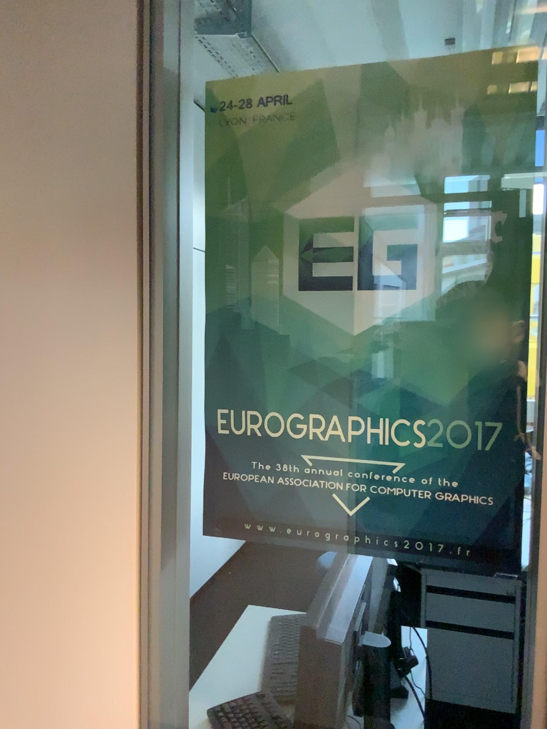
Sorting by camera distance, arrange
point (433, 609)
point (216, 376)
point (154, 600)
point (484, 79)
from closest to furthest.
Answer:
point (484, 79) → point (154, 600) → point (216, 376) → point (433, 609)

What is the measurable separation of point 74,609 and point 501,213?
2.36 feet

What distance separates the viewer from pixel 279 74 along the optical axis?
0.90 meters

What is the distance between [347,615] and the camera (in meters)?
1.03

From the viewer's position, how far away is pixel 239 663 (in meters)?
1.71

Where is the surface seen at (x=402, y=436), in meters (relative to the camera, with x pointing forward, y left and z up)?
(0.75, -0.16, -0.10)

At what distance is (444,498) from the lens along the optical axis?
739mm

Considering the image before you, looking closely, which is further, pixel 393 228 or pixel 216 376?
pixel 216 376

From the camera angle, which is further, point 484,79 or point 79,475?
point 79,475

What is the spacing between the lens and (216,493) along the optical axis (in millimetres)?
843

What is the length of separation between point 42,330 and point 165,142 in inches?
11.1

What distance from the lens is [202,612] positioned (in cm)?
210

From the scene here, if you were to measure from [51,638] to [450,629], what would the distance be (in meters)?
0.91

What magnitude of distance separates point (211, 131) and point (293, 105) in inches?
4.5

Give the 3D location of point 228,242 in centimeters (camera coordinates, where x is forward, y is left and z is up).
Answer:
(81, 6, 15)

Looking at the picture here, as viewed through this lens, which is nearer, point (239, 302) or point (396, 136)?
point (396, 136)

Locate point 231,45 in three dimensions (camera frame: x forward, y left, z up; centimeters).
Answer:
(133, 9, 68)

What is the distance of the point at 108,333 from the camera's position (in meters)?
0.75

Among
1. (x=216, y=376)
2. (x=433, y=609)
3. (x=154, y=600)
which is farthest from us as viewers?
(x=433, y=609)

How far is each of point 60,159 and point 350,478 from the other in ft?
1.78

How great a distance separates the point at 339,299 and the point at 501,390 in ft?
0.73

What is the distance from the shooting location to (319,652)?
3.33ft

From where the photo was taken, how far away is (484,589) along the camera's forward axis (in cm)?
131
